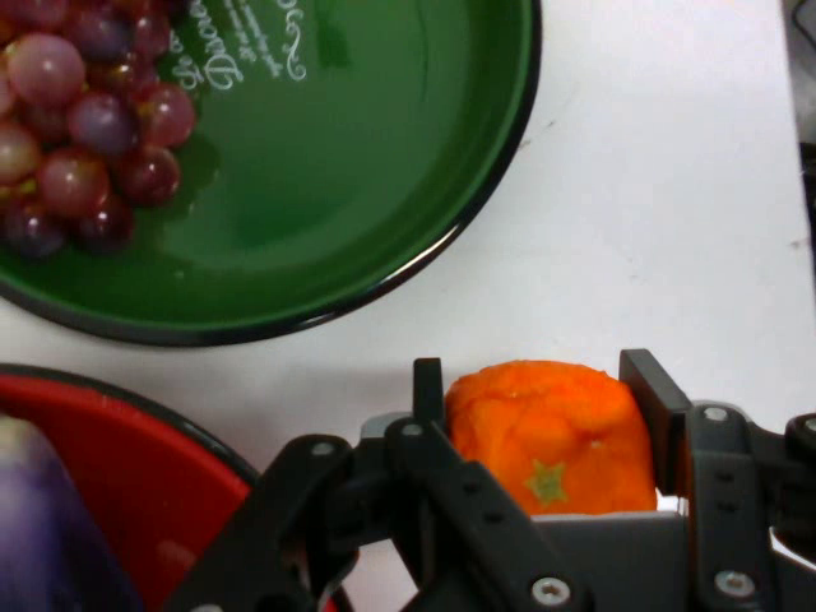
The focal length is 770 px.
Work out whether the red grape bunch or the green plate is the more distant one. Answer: the green plate
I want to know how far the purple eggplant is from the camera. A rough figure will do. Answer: about 20 cm
